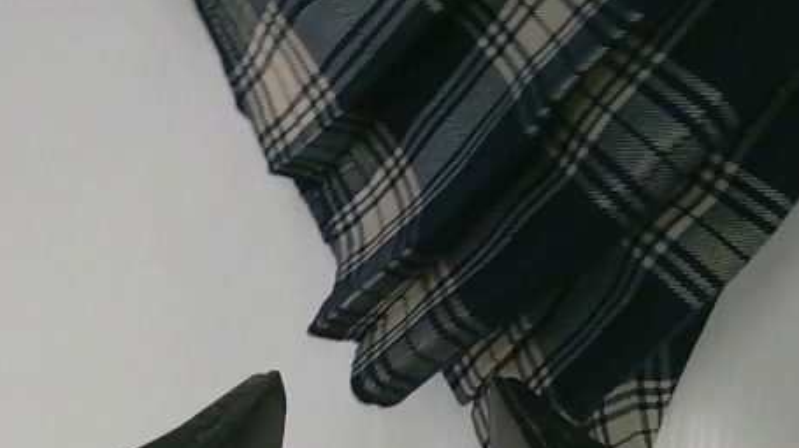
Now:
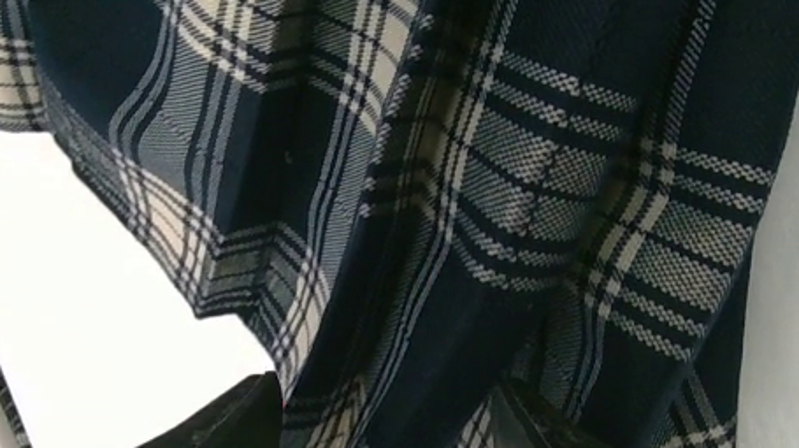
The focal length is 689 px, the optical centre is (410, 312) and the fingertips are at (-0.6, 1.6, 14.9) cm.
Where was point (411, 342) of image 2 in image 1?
[515, 237]
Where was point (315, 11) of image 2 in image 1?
out of view
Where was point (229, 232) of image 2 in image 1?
[347, 111]
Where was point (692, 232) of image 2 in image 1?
[728, 226]
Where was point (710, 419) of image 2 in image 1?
[664, 373]
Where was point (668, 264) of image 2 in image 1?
[706, 242]
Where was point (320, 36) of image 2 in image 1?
out of view
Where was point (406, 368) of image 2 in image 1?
[505, 254]
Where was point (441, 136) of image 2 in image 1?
[584, 99]
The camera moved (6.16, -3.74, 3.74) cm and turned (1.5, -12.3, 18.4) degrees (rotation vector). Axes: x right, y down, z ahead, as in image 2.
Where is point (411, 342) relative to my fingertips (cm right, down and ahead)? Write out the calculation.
In image 1: (515, 237)
Lens distortion: small
Corrected for the turn = (515, 237) rotated by (-1.5, 12.3, -18.4) degrees = (642, 196)
Parallax in x = 642 - 411 = 231 px
Pixels from centre = 642 - 410 = 232 px
Depth = (focal length · move right - pixels from centre · move ahead) / parallax = (689 · 6.16 - 232 · 3.74) / 231 = (4244.24 - 867.68) / 231 = 3376.56 / 231 = 14.6 cm
Right of the camera = (x - centre x) · depth / focal length = (411 - 410) · 14.6 / 689 = 0.0 cm
Down from the camera = (y - centre y) · depth / focal length = (342 - 312) · 14.6 / 689 = 0.6 cm
Offset = (right, down, depth) - fingertips = (0.0, 0.6, 14.6) - (-0.6, 1.6, 14.9) = (0.6, -1.0, -0.3) cm
Between the fingers? maybe
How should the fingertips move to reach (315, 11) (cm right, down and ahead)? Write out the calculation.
In image 1: out of view, so can't triangulate
Depth ≈ 17.7 cm
Right of the camera = (x - centre x) · depth / focal length = (315 - 410) · 17.7 / 689 = -2.4 cm
Down from the camera = (y - centre y) · depth / focal length = (11 - 312) · 17.7 / 689 = -7.7 cm
Offset = (right, down, depth) - fingertips = (-2.4, -7.7, 17.7) - (-0.6, 1.6, 14.9) = (-1.8, -9.3, 2.8) cm
Between the fingers? no
